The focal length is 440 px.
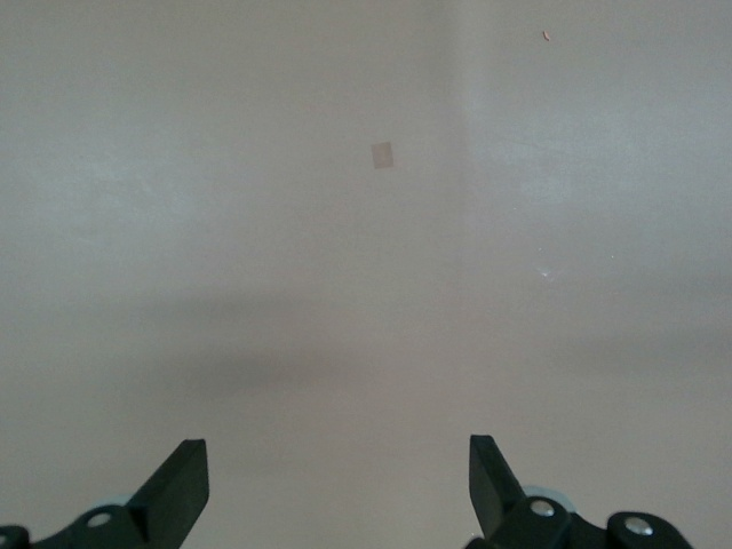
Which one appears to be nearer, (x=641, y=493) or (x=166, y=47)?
(x=166, y=47)

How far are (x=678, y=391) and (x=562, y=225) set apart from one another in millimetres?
259

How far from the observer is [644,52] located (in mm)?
500

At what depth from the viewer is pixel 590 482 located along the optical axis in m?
0.572

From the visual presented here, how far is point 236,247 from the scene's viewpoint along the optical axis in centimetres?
55.2

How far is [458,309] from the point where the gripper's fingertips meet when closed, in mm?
405

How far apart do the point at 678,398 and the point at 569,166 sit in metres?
0.324

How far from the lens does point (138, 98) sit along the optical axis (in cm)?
53.2

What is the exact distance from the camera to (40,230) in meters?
0.559

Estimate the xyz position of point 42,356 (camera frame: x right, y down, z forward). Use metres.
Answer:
(-0.433, 0.102, 0.582)

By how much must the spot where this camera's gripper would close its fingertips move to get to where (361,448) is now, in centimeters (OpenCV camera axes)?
(0.0, 16.0, 41.6)

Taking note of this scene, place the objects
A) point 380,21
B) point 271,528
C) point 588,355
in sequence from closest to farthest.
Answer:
point 380,21, point 588,355, point 271,528

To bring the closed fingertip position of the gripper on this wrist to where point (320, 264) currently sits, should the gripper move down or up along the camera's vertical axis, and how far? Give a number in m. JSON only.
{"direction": "up", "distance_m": 0.080}

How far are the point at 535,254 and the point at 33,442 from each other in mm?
709

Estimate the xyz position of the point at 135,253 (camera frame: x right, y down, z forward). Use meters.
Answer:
(-0.297, -0.033, 0.559)

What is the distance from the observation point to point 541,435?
567mm

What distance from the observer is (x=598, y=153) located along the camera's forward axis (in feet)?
1.697

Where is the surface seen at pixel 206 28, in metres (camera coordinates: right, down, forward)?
(-0.192, -0.296, 0.518)

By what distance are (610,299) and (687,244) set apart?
0.110m

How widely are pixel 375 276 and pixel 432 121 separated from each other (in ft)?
0.642

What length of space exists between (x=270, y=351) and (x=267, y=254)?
12.5 cm

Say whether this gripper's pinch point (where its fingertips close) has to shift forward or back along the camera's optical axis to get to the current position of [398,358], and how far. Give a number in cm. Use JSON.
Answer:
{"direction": "forward", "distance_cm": 39.8}

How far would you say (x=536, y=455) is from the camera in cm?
57.1

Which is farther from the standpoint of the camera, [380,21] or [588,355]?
[588,355]

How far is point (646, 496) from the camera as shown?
57.2 cm

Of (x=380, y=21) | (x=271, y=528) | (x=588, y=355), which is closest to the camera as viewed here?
(x=380, y=21)

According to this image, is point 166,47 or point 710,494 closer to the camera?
point 166,47
